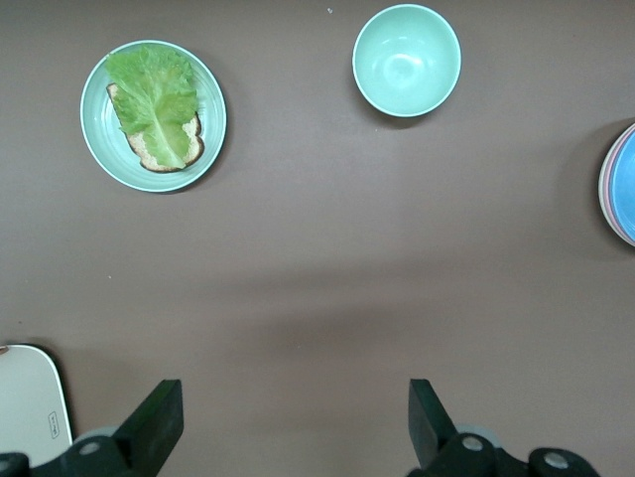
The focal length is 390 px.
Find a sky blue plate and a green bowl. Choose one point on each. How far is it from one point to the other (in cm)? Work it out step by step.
Sky blue plate: pixel (106, 141), depth: about 53.3 cm
Green bowl: pixel (407, 52), depth: about 51.1 cm
Gap in the image plane: about 43.0 cm
Depth gap = 53.3 - 51.1 = 2.2 cm
Distance = sqrt(gap in the image plane^2 + depth gap^2) = sqrt(43.0^2 + 2.2^2) = 43.1 cm
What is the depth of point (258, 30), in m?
0.524
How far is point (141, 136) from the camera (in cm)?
52.0
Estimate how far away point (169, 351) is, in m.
0.584
